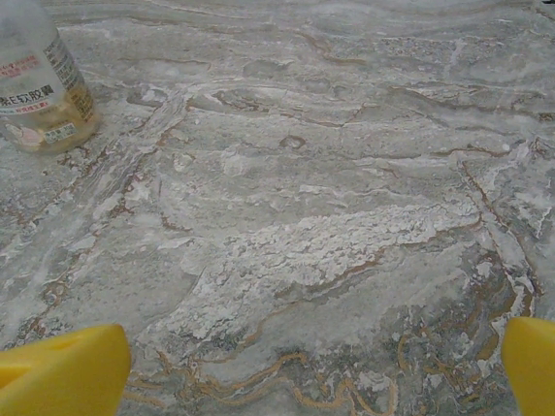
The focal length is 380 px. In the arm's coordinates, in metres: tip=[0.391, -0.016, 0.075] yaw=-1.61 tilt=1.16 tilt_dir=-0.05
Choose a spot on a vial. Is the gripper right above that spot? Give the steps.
Vial: at (39, 80)
Spot straight below the gripper: (314, 398)
Gap right in the image ≈ -0.131 m
Gap up in the image ≈ 0.129 m
Image right, in the arm's axes = (cos(yaw), sin(yaw)) = (cos(-1.61), sin(-1.61)) = (-0.039, -0.999)
Image up, in the arm's axes = (-sin(yaw), cos(yaw)) = (0.999, -0.039)
Move = gap right · image right + gap up · image up = -0.131 · (-0.039, -0.999) + 0.129 · (0.999, -0.039) = (0.134, 0.126) m
Goal = tip + move = (0.391, -0.016) + (0.134, 0.126) = (0.525, 0.110) m
Distance to move = √(0.134² + 0.126²) = 0.184 m
Lined up (within 0.02 m)? 0.184 ≥ 0.02, so no
